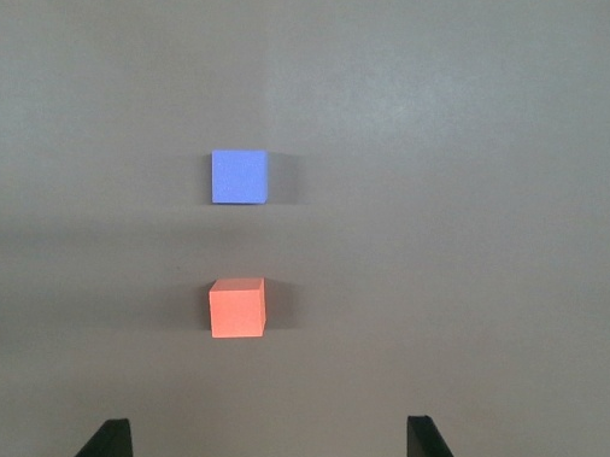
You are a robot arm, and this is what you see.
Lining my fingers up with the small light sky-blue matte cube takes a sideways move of 0.054 m to the left.
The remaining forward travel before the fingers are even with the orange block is 0.401 m.
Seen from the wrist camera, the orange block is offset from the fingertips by 0.061 m to the left.
